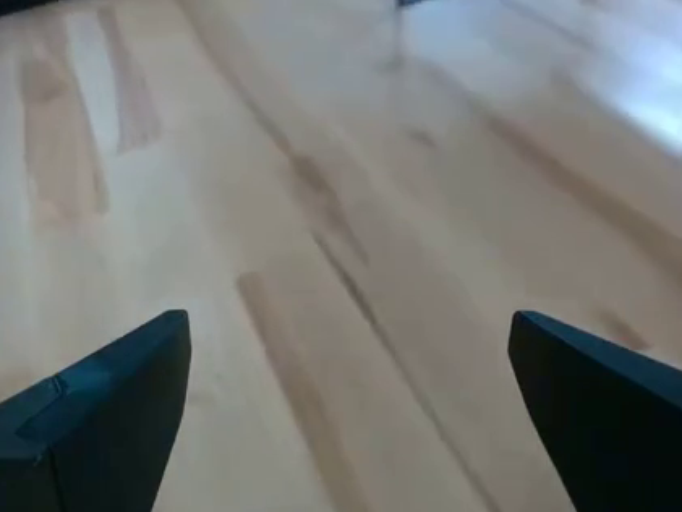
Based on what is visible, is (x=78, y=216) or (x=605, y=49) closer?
(x=78, y=216)

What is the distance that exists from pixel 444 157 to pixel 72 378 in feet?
0.805

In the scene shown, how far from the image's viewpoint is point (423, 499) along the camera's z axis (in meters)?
0.177

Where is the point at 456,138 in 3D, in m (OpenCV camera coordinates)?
(0.064, -0.065, 0.298)

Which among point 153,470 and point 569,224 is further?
point 569,224

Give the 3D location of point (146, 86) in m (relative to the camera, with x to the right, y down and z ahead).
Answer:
(-0.137, -0.119, 0.365)

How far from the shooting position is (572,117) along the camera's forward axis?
0.303m

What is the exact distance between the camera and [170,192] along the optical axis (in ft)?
0.948

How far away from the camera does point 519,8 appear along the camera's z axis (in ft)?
1.285

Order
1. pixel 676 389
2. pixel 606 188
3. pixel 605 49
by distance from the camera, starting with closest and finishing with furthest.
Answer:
pixel 676 389 < pixel 606 188 < pixel 605 49

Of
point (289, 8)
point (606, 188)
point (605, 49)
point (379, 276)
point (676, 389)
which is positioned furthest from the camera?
point (289, 8)

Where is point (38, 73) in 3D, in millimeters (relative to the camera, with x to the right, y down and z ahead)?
(-233, -140, 393)

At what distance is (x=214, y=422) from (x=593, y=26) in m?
0.353

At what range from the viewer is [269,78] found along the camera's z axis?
35.7 cm

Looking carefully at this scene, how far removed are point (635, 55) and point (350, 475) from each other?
12.28 inches

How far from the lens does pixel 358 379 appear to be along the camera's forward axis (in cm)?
20.7

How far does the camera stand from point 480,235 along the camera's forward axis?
0.251 m

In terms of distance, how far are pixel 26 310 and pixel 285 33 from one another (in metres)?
0.271

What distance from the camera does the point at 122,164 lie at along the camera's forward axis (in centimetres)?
30.8

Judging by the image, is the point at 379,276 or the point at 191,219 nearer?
the point at 379,276

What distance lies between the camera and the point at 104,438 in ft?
0.223

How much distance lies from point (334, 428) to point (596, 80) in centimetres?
26.5
